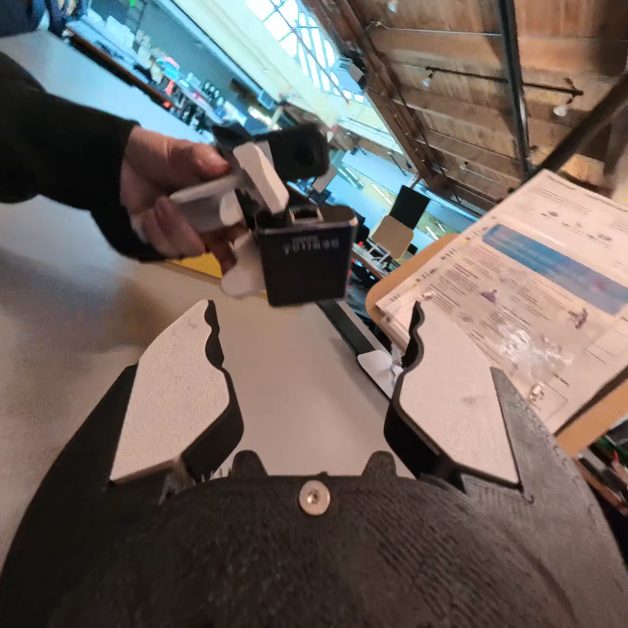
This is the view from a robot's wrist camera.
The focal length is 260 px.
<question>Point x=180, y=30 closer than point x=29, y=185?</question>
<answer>no</answer>
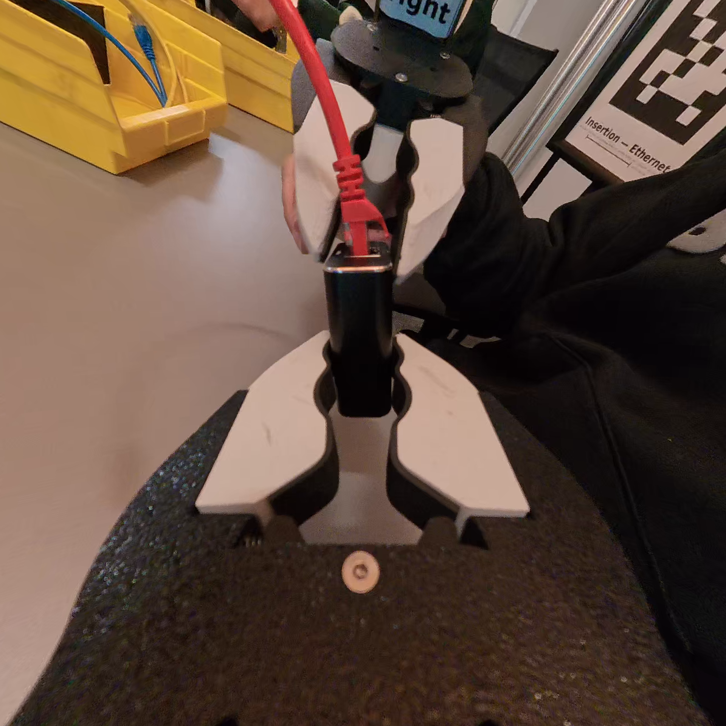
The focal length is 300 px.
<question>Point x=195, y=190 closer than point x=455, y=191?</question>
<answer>no</answer>
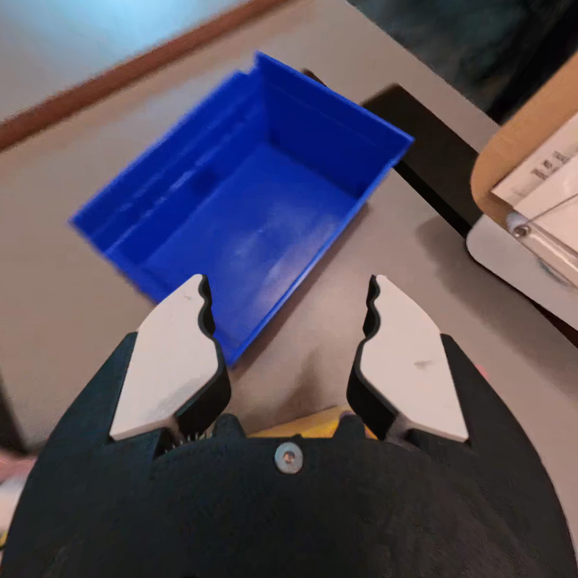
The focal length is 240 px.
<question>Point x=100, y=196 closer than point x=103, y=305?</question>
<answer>yes</answer>
